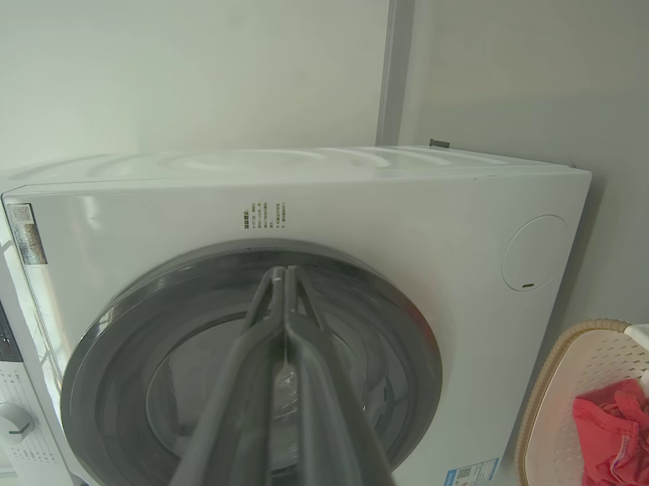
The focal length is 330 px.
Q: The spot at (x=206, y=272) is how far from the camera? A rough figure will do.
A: 14 in.
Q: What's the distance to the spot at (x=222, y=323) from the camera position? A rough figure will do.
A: 17 in.
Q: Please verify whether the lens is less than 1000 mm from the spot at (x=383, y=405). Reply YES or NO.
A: YES.
